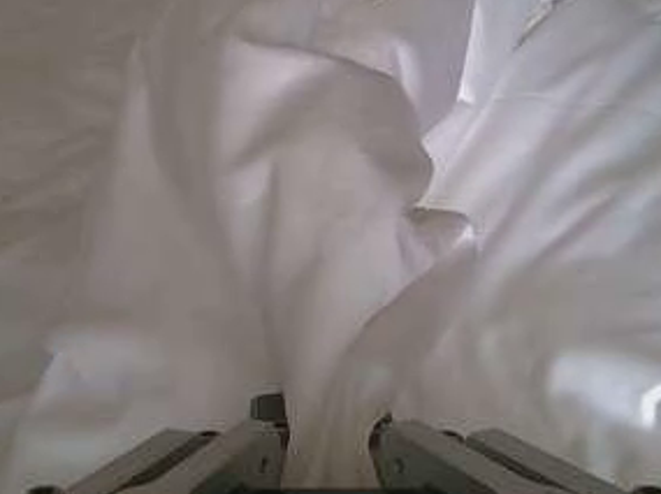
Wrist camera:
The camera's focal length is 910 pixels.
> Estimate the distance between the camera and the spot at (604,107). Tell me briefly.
I'd say 466 millimetres.
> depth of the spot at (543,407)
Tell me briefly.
Roughly 340 millimetres.
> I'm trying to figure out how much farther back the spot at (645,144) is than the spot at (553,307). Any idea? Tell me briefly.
By about 69 millimetres.
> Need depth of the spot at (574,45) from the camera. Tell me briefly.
Close to 513 millimetres.
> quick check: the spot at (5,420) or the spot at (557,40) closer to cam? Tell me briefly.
The spot at (5,420) is closer.
